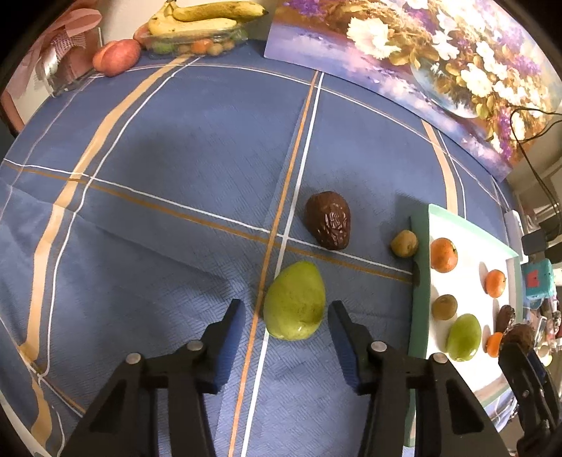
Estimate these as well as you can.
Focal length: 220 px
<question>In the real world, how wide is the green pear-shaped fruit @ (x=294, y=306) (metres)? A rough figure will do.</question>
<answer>0.04 metres.</answer>
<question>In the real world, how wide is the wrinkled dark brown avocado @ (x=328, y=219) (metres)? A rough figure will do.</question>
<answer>0.03 metres.</answer>
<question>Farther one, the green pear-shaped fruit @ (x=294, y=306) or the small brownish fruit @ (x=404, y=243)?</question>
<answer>The small brownish fruit.</answer>
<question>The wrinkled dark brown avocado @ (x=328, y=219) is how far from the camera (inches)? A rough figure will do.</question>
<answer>6 inches.</answer>
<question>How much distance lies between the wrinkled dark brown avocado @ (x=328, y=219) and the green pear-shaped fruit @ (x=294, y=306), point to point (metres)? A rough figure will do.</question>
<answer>0.06 metres.</answer>
